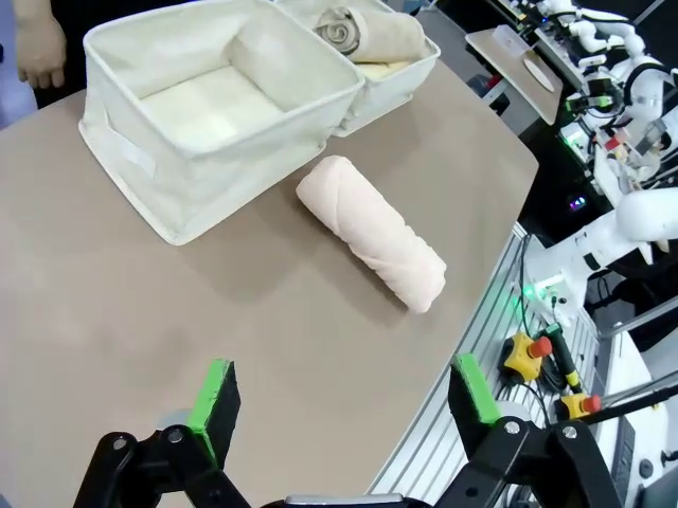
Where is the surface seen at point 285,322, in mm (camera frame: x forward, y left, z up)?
(398, 55, -65)

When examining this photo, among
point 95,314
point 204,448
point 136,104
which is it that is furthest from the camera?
point 95,314

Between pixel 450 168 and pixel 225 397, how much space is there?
0.645 m

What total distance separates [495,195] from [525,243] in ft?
1.042

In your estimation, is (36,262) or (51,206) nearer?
(36,262)

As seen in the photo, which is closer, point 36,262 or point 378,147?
point 36,262

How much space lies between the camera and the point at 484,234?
0.637m

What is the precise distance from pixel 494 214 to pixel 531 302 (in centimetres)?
30.6

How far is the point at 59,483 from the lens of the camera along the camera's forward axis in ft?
0.736

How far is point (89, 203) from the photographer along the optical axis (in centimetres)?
34.6

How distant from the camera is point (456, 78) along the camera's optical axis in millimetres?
908

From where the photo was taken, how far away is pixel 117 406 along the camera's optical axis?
283 millimetres

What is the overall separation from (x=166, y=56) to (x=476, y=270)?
53.9 cm

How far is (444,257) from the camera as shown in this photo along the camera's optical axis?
55.8 cm

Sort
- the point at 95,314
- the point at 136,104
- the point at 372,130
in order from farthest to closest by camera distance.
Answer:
1. the point at 372,130
2. the point at 95,314
3. the point at 136,104

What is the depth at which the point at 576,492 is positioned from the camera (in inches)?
2.71

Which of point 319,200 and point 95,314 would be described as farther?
point 319,200

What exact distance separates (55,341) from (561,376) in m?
0.941

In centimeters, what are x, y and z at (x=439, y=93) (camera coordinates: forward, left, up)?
(81.0, -23.2, 38.3)

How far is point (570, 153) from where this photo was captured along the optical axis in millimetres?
1457

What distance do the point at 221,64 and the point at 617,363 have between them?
48.43 inches

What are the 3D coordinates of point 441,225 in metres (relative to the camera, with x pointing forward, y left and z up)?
(0.587, -0.161, 0.053)

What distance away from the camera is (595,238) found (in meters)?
0.737
